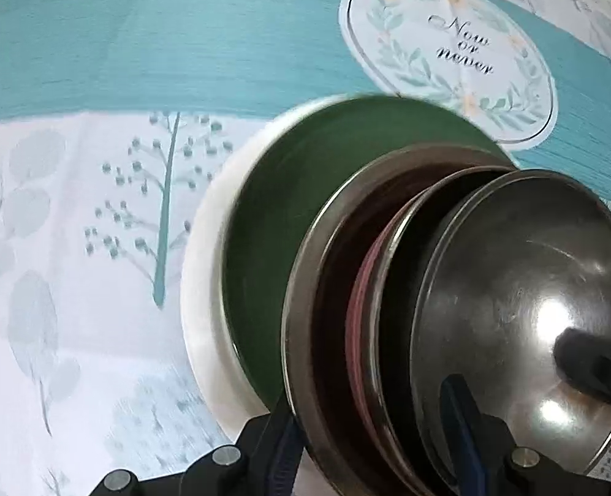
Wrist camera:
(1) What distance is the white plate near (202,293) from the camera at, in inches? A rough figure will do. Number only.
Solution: 6
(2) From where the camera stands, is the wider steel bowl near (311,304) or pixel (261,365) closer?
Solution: wider steel bowl near (311,304)
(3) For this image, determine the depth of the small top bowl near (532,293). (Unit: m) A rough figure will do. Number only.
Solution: 0.12
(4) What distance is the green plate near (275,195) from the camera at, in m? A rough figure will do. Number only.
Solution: 0.15
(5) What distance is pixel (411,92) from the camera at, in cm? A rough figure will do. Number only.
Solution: 23
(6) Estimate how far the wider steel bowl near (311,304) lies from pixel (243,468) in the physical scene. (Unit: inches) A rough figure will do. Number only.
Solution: 2
